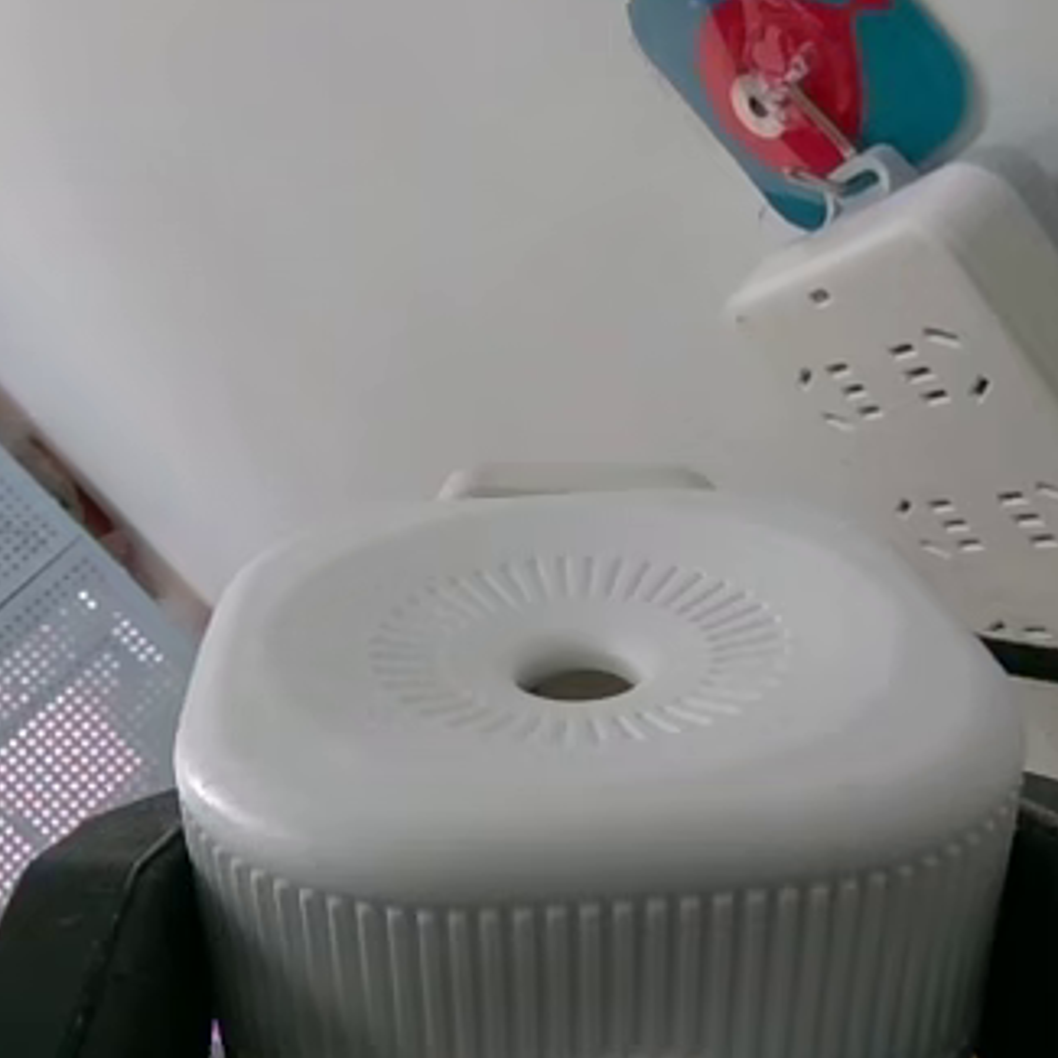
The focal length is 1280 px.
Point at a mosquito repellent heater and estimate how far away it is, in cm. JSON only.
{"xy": [603, 880], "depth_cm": 7.1}
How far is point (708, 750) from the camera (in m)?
0.076
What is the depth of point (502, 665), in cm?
9.1
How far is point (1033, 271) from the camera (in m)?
0.226
